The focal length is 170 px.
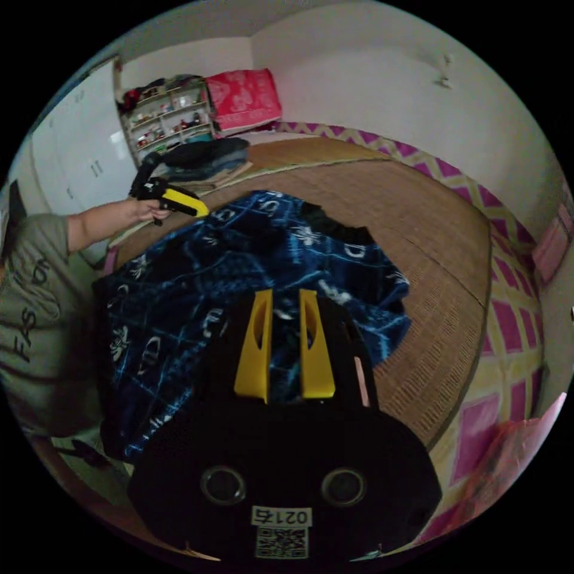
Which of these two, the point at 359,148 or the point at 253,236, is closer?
the point at 253,236

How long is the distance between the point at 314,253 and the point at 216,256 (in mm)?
257

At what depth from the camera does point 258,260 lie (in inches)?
16.08

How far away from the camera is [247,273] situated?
1.284 ft

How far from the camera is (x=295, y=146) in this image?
122.8cm

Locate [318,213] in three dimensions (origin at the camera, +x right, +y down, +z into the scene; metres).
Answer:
(0.097, -0.258, 0.516)

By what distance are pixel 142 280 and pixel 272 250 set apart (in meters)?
0.412

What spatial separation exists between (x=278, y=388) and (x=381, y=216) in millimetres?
642

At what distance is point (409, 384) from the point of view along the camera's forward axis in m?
0.243

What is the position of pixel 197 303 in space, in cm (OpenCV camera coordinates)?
(-20.9, 2.6, 35.3)

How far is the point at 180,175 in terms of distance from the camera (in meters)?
0.666

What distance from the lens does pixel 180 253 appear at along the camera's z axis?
17.50 inches

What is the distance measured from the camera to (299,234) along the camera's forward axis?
456mm

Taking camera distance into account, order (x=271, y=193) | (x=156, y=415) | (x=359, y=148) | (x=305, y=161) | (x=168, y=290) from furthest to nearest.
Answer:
(x=359, y=148) → (x=305, y=161) → (x=271, y=193) → (x=168, y=290) → (x=156, y=415)

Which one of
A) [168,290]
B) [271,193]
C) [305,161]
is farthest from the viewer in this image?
[305,161]

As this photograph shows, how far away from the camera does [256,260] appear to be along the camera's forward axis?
409 mm

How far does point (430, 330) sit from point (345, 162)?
1.189m

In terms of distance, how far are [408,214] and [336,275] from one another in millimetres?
533

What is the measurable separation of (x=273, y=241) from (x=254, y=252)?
6.0 centimetres

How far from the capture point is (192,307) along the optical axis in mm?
348

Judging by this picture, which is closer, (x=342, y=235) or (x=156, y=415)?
(x=156, y=415)

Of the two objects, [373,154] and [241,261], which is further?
[373,154]

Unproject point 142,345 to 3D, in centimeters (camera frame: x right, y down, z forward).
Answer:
(-34.0, 12.3, 29.7)
